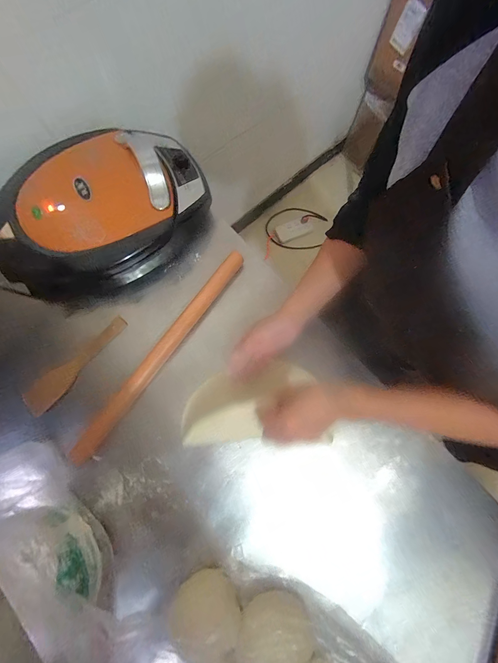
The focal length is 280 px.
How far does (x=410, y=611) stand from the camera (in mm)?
474

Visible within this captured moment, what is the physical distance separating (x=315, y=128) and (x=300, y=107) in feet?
0.53

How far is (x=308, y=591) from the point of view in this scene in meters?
0.48

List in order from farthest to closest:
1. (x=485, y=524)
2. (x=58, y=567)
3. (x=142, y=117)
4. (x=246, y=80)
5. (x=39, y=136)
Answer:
(x=246, y=80), (x=142, y=117), (x=39, y=136), (x=485, y=524), (x=58, y=567)

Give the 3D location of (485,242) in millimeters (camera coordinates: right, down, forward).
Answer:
(178, -67, 215)

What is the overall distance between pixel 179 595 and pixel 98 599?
4.97 inches

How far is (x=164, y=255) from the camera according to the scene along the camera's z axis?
58.4 centimetres

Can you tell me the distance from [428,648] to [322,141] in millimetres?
1662

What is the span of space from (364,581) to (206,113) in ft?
4.07

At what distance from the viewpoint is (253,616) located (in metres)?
0.44

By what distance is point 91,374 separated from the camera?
1.900 feet

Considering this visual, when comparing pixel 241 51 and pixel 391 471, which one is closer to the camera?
pixel 391 471

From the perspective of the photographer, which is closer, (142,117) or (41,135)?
(41,135)

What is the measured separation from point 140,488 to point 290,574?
302mm

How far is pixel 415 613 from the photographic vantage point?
474 mm

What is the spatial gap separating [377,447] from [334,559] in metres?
0.21

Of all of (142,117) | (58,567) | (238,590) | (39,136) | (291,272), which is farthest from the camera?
(291,272)

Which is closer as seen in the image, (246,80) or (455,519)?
(455,519)

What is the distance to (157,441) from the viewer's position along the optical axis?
0.54 m

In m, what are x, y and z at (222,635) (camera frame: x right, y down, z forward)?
(-0.039, 0.449, 0.420)

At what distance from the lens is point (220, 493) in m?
0.52

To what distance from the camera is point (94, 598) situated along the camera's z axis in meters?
0.40

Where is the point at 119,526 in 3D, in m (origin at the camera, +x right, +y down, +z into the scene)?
(-0.231, 0.349, 0.507)
